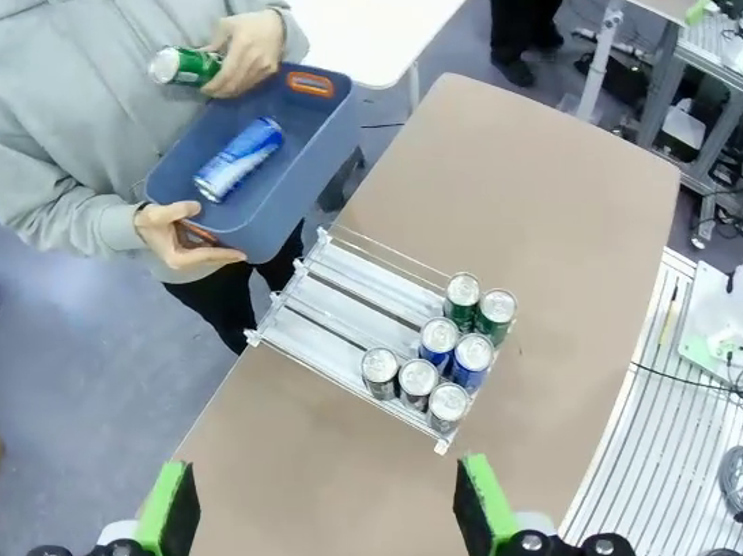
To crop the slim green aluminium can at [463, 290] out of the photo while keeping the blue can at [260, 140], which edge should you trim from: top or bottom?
Bottom

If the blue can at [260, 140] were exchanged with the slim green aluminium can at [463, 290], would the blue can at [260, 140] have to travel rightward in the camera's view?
Yes

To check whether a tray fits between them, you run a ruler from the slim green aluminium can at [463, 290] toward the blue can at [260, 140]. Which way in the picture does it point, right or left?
Left

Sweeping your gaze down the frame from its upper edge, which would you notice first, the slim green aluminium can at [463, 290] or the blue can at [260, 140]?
The blue can

